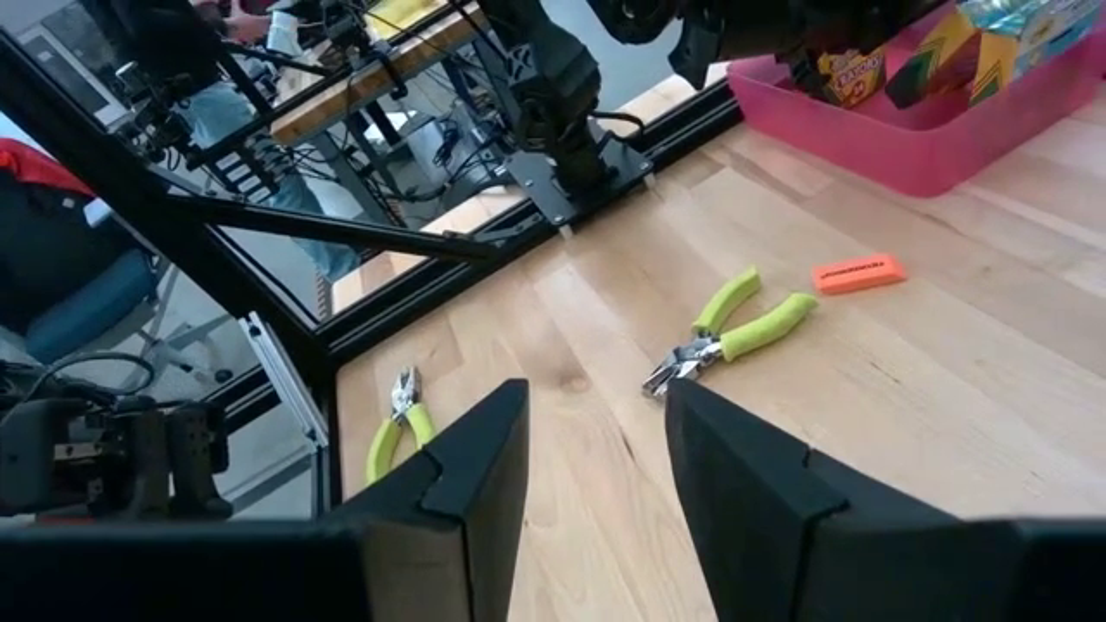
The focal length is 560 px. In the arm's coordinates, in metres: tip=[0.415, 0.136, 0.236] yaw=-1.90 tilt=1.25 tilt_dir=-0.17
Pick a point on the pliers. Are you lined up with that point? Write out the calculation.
Pliers: at (716, 344)
Where the gripper would land if lowered straight down: below the image
Error right in the image: about 0.011 m
Error up in the image: about 0.215 m
Image right, in the arm's axes = (cos(yaw), sin(yaw)) = (cos(-1.90), sin(-1.90)) = (-0.323, -0.946)
Image up, in the arm's axes = (-sin(yaw), cos(yaw)) = (0.946, -0.323)
Move = error right * image right + error up * image up = 0.011 * (-0.323, -0.946) + 0.215 * (0.946, -0.323) = (0.200, -0.080) m
Target = tip + move = (0.415, 0.136) + (0.200, -0.080) = (0.615, 0.056) m
Length of the move = sqrt(0.200^2 + (-0.080)^2) = 0.215 m
Lined up (within 0.02 m)? 0.215 >= 0.02, so no
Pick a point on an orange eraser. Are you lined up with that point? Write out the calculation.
Orange eraser: at (873, 270)
Where the gripper would land if lowered straight down: below the image
Error right in the image: about 0.129 m
Error up in the image: about 0.246 m
Image right, in the arm's axes = (cos(yaw), sin(yaw)) = (cos(-1.90), sin(-1.90)) = (-0.323, -0.946)
Image up, in the arm's axes = (-sin(yaw), cos(yaw)) = (0.946, -0.323)
Move = error right * image right + error up * image up = 0.129 * (-0.323, -0.946) + 0.246 * (0.946, -0.323) = (0.191, -0.201) m
Target = tip + move = (0.415, 0.136) + (0.191, -0.201) = (0.606, -0.065) m
Length of the move = sqrt(0.191^2 + (-0.201)^2) = 0.277 m
Lined up (within 0.02 m)? 0.277 >= 0.02, so no
